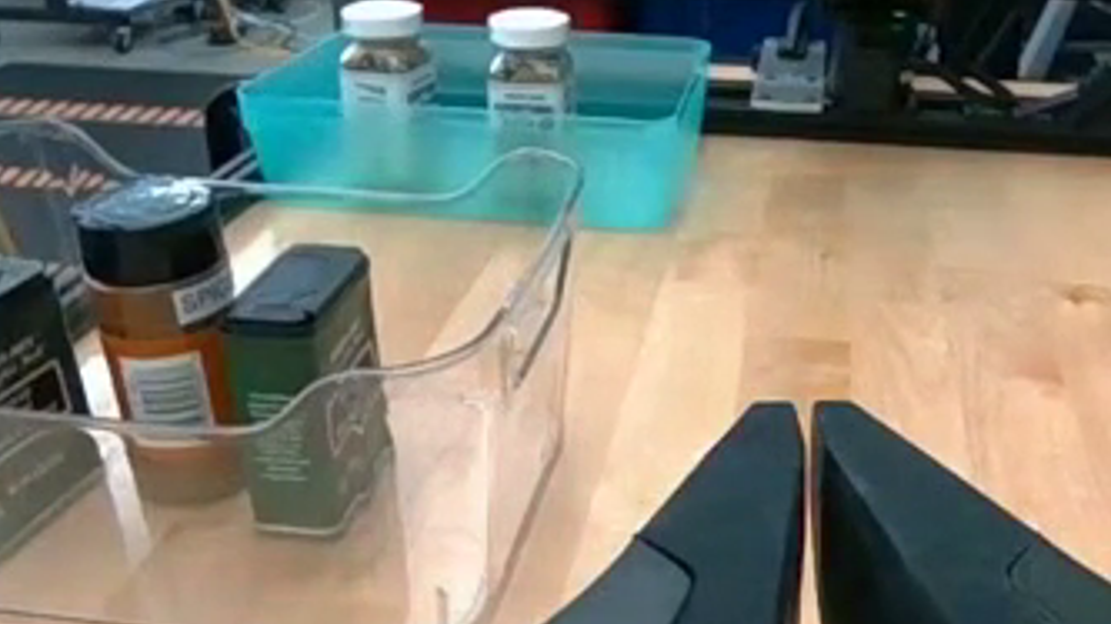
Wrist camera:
Which is closer: the dark cap near 145,228, the teal tray?
The dark cap
narrower than 6 centimetres, the dark cap near 145,228? Yes or no?
Yes
